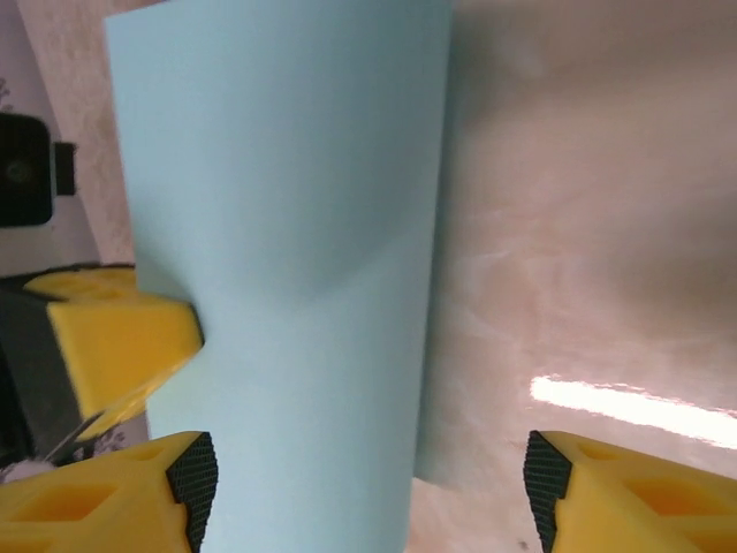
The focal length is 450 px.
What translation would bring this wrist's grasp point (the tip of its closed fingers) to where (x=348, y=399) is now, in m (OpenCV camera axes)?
(-0.007, 0.001, 0.048)

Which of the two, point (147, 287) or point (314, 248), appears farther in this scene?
point (147, 287)

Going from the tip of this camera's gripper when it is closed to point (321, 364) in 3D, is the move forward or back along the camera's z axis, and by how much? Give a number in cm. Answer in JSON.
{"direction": "forward", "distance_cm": 4.2}

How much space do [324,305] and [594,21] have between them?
0.097 meters

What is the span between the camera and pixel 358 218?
0.124 metres

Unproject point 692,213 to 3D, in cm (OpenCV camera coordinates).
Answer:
(7.2, -1.5, 9.9)

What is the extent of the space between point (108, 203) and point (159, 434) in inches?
16.40

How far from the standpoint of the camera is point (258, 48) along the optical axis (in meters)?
0.109

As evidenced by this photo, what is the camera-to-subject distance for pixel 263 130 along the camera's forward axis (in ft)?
0.378

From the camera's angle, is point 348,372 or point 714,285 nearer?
point 714,285

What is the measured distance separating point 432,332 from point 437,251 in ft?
0.107

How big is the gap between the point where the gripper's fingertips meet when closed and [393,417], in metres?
0.061

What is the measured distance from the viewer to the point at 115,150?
1.353ft

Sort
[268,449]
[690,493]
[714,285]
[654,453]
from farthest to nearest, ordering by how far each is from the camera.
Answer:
[268,449] → [654,453] → [714,285] → [690,493]

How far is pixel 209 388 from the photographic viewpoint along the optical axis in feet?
0.474

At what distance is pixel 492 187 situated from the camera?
0.135 metres

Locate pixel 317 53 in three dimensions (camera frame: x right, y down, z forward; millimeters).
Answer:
(-12, -55, 109)

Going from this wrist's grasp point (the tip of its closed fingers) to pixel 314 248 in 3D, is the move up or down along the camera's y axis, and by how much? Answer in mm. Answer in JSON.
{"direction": "up", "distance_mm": 44}

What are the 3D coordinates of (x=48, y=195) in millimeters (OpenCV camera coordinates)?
(-129, -35, 180)

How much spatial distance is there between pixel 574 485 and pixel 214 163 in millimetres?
110

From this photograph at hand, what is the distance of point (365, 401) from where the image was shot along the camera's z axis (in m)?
0.144

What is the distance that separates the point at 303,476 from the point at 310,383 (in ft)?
0.113

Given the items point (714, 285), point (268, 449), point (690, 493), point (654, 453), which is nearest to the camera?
point (690, 493)

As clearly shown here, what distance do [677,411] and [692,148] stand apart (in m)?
0.065

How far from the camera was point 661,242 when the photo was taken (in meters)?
0.105

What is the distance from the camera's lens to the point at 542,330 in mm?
136

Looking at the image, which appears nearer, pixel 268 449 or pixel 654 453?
pixel 654 453
